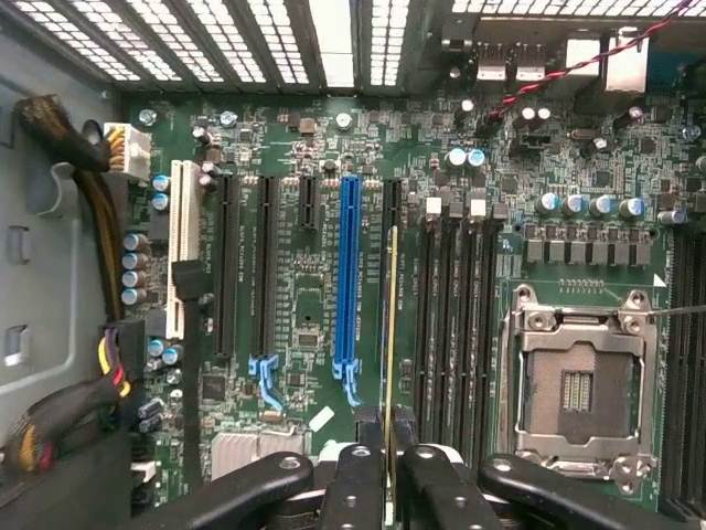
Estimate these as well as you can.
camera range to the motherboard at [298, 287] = 22.0 cm.
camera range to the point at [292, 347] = 22.1 cm.
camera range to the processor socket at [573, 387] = 21.4 cm.
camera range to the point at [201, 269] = 20.5 cm.
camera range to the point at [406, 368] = 21.8 cm.
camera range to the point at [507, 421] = 21.5 cm.
